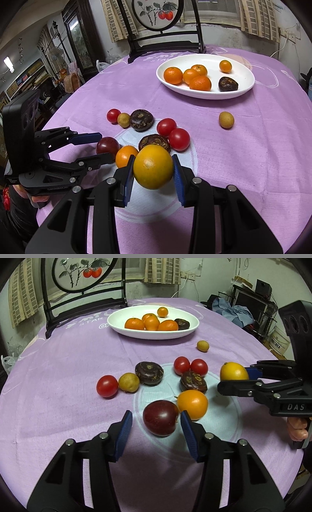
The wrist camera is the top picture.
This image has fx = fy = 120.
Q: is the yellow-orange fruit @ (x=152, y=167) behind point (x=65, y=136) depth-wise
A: No.
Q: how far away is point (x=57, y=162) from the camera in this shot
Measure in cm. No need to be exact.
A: 10 cm.
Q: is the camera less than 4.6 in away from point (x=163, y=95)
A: No.
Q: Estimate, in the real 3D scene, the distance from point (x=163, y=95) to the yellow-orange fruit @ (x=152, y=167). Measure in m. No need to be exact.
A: 0.20 m.
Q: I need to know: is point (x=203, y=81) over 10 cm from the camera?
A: Yes.
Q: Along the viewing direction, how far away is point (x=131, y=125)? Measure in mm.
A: 202 mm.
